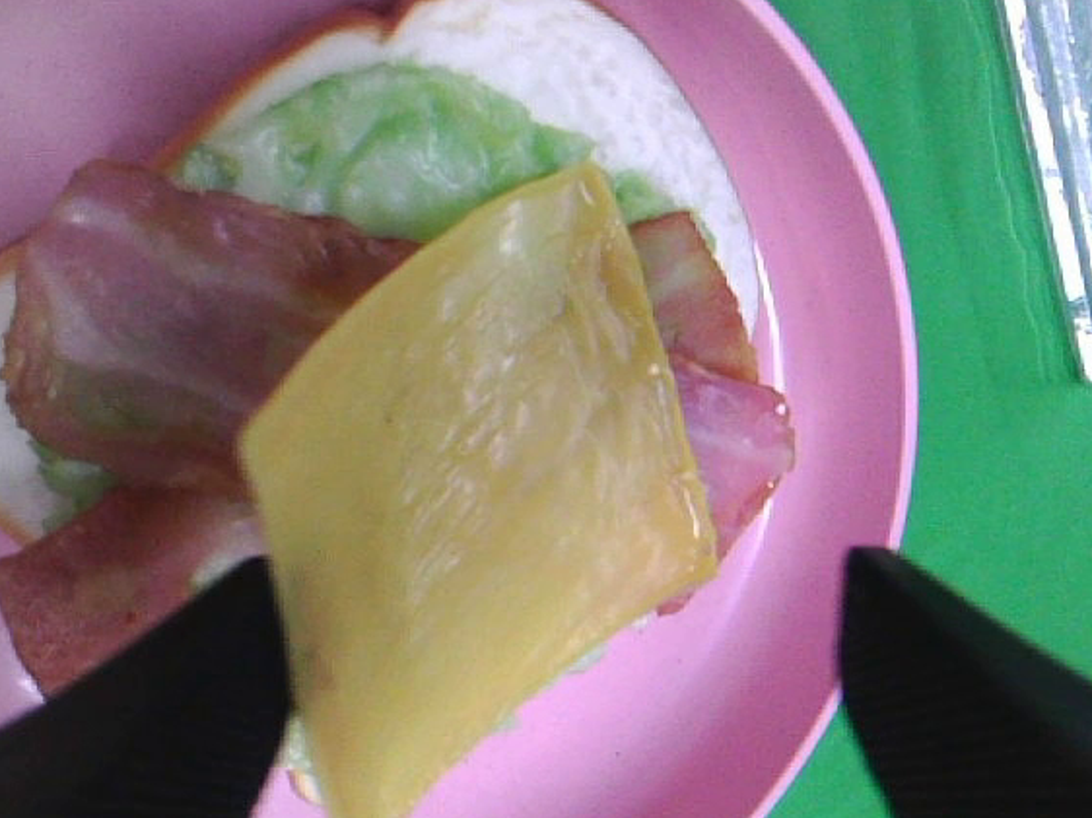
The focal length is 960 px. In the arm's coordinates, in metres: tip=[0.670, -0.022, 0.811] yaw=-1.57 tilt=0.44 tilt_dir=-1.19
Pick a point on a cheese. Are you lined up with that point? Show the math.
Cheese: at (484, 508)
Where the gripper would land: (489, 542)
Offset right in the picture ≈ -0.001 m
Offset up in the picture ≈ 0.006 m
Picture right, in the arm's axes = (cos(yaw), sin(yaw)) = (cos(-1.57), sin(-1.57)) = (0.001, -1.000)
Picture up, in the arm's axes = (-sin(yaw), cos(yaw)) = (1.000, 0.001)
Move = offset right · picture right + offset up · picture up = -0.001 · (0.001, -1.000) + 0.006 · (1.000, 0.001) = (0.006, 0.001) m
New position = tip + move = (0.670, -0.022) + (0.006, 0.001) = (0.676, -0.021) m
Length of the move = √(0.006² + 0.001²) = 0.006 m
Lined up (within 0.02 m)? 0.006 < 0.02, so yes
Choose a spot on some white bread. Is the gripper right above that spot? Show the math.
White bread: at (560, 63)
Where the gripper would land: (489, 542)
Offset right in the picture ≈ 0.021 m
Offset up in the picture ≈ 0.073 m
Picture right, in the arm's axes = (cos(yaw), sin(yaw)) = (cos(-1.57), sin(-1.57)) = (0.001, -1.000)
Picture up, in the arm's axes = (-sin(yaw), cos(yaw)) = (1.000, 0.001)
Move = offset right · picture right + offset up · picture up = 0.021 · (0.001, -1.000) + 0.073 · (1.000, 0.001) = (0.073, -0.021) m
New position = tip + move = (0.670, -0.022) + (0.073, -0.021) = (0.743, -0.043) m
Length of the move = √(0.073² + (-0.021)²) = 0.076 m
Lined up (within 0.02 m)? 0.076 ≥ 0.02, so no
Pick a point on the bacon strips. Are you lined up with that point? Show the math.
Bacon strips: at (162, 323)
Where the gripper would land: (489, 542)
Offset right in the picture ≈ -0.043 m
Offset up in the picture ≈ 0.033 m
Picture right, in the arm's axes = (cos(yaw), sin(yaw)) = (cos(-1.57), sin(-1.57)) = (0.001, -1.000)
Picture up, in the arm's axes = (-sin(yaw), cos(yaw)) = (1.000, 0.001)
Move = offset right · picture right + offset up · picture up = -0.043 · (0.001, -1.000) + 0.033 · (1.000, 0.001) = (0.033, 0.043) m
New position = tip + move = (0.670, -0.022) + (0.033, 0.043) = (0.703, 0.021) m
Length of the move = √(0.033² + 0.043²) = 0.054 m
Lined up (within 0.02 m)? 0.054 ≥ 0.02, so no
